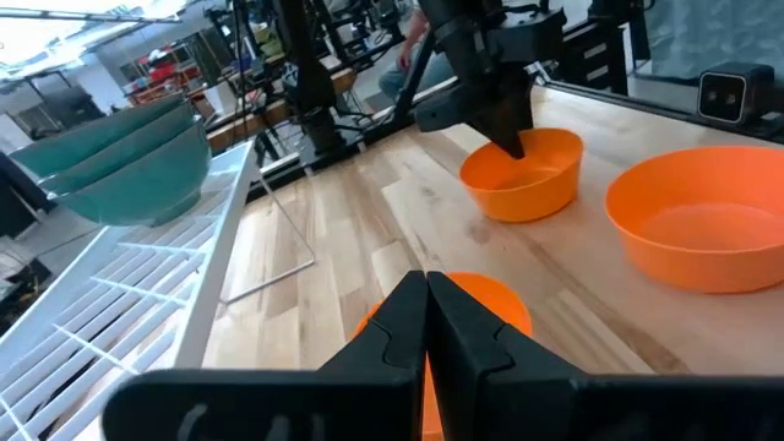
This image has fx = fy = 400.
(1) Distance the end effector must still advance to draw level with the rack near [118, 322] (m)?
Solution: 0.069 metres.
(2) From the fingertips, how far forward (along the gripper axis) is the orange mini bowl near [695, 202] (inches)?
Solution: 7.9 inches.
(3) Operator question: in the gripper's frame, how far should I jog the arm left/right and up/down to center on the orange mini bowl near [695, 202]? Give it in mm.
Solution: 225 millimetres to the right, 34 millimetres down.
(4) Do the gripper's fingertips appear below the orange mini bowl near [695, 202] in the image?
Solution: Yes.
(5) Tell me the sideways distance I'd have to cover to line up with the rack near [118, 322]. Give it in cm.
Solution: 14.8 centimetres to the left.
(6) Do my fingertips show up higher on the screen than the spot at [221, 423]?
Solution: Yes.
